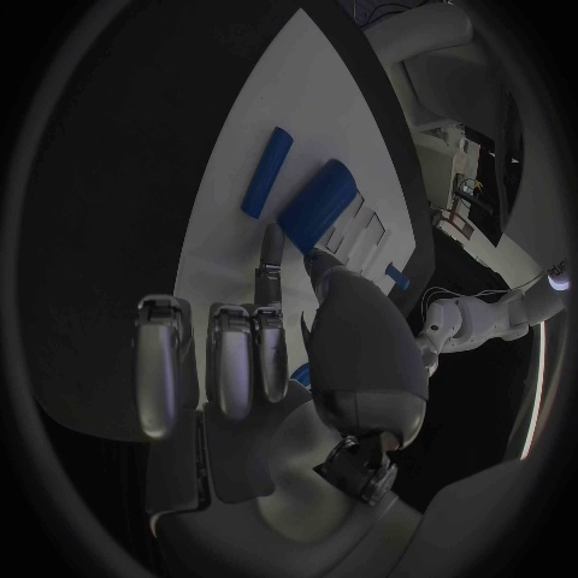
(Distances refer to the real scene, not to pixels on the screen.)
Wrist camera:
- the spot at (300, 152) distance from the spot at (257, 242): 6.7 cm
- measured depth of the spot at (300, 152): 10.6 cm
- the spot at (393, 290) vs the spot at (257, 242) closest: the spot at (257, 242)
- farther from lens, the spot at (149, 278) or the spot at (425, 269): the spot at (425, 269)
